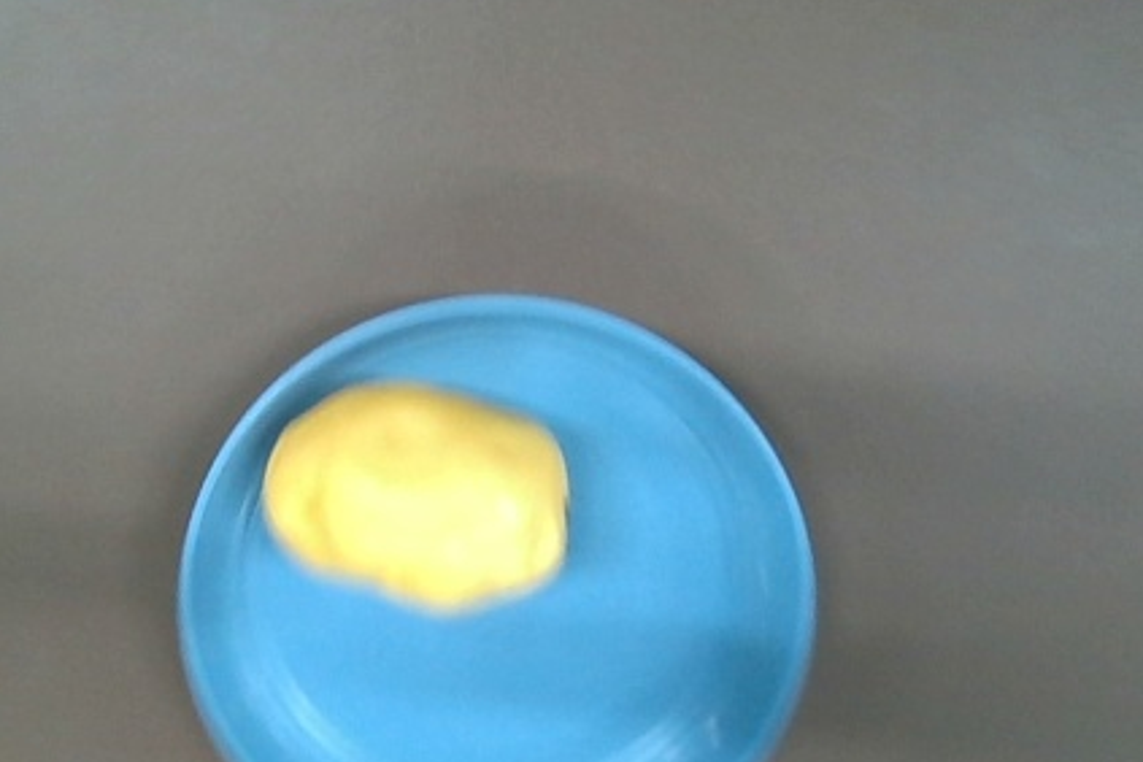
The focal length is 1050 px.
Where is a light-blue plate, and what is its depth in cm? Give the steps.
Position in the image: (536, 747)
Edges: (179, 597), (811, 597)
Apparent size = 811 − 179 = 632 px
Real size ≈ 19.8 cm
Depth = focal length × real size ÷ apparent size = 1050 × 19.8 ÷ 632 = 32.9 cm
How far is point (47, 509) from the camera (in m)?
0.343
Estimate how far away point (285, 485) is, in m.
0.303
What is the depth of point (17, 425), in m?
0.337
